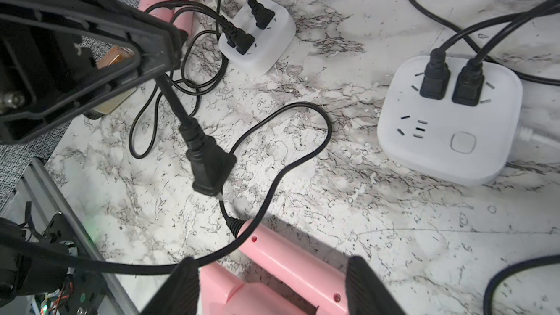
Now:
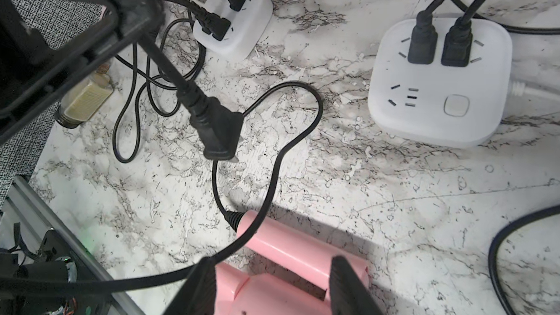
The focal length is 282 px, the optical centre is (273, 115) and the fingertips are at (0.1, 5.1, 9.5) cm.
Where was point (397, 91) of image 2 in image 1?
[407, 121]
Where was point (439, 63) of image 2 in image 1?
[449, 100]
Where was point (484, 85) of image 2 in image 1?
[492, 126]
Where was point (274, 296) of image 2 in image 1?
[265, 305]
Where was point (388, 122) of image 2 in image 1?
[395, 151]
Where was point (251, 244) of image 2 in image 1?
[249, 252]
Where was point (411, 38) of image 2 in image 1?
[424, 73]
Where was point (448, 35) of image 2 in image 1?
[460, 74]
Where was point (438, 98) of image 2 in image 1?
[446, 133]
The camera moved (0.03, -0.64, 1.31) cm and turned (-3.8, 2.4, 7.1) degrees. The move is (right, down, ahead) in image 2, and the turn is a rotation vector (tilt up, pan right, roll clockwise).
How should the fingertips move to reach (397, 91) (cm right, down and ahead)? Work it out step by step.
In image 1: (407, 121)
Lens distortion: small
Corrected for the turn = (407, 121) rotated by (3.8, -2.4, -7.1) degrees = (392, 87)
Shift in x = 392 - 397 = -5 px, too small to triangulate
Estimated depth ≈ 24.6 cm
Right of the camera = (x - centre x) * depth / focal length = (397 - 273) * 24.6 / 282 = 10.8 cm
Down from the camera = (y - centre y) * depth / focal length = (91 - 115) * 24.6 / 282 = -2.1 cm
Offset = (right, down, depth) - fingertips = (10.8, -2.1, 24.6) - (0.1, 5.1, 9.5) = (10.7, -7.2, 15.1) cm
Between the fingers? no
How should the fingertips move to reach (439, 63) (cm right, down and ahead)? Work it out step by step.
In image 1: (449, 100)
Lens distortion: small
Corrected for the turn = (449, 100) rotated by (3.8, -2.4, -7.1) degrees = (430, 61)
Shift in x = 430 - 439 = -9 px, too small to triangulate
Estimated depth ≈ 23.6 cm
Right of the camera ≈ 13.9 cm
Down from the camera ≈ -4.0 cm
Offset = (right, down, depth) - fingertips = (13.9, -4.0, 23.6) - (0.1, 5.1, 9.5) = (13.8, -9.1, 14.1) cm
Between the fingers? no
